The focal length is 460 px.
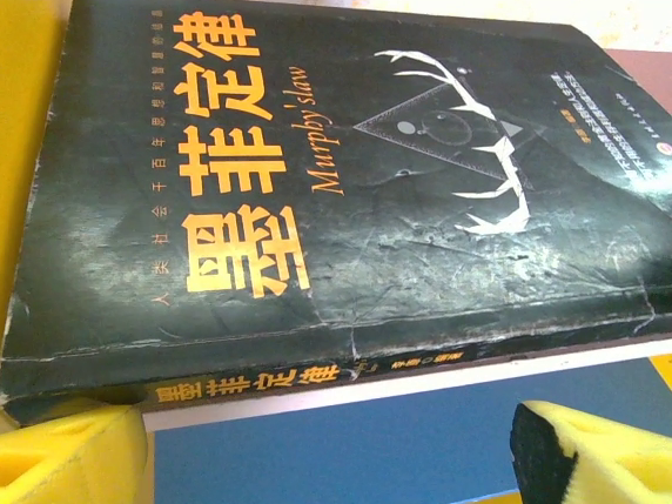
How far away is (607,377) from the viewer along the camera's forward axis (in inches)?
18.22

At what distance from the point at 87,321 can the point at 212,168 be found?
4.9 cm

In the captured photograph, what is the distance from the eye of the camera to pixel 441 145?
141 millimetres

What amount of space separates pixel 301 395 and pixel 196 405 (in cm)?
2.4

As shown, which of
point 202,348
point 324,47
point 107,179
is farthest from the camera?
point 324,47

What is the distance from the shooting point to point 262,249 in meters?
0.105

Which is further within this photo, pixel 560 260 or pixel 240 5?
pixel 240 5

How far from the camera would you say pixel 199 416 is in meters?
0.104

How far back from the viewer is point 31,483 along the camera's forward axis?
0.205 ft

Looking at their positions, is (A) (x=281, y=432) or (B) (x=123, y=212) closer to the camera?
(B) (x=123, y=212)

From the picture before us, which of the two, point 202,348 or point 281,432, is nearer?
point 202,348

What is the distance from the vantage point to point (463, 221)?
12.3 centimetres

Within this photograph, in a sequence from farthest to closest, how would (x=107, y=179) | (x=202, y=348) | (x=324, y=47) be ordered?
(x=324, y=47), (x=107, y=179), (x=202, y=348)

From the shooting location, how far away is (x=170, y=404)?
0.094 meters

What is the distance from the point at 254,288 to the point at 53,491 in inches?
1.93

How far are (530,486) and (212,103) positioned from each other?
0.122 metres

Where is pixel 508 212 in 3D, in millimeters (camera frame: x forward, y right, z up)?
(128, 47, 11)

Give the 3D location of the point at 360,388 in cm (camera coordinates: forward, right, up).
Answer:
(11.1, 0.6, -3.3)

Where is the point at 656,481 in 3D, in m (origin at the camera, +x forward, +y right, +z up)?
(0.073, 0.050, -0.036)

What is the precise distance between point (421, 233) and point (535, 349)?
0.132 ft

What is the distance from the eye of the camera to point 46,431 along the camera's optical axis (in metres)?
0.077

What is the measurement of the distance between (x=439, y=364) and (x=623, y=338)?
0.056 meters

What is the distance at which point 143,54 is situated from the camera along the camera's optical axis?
5.58 inches
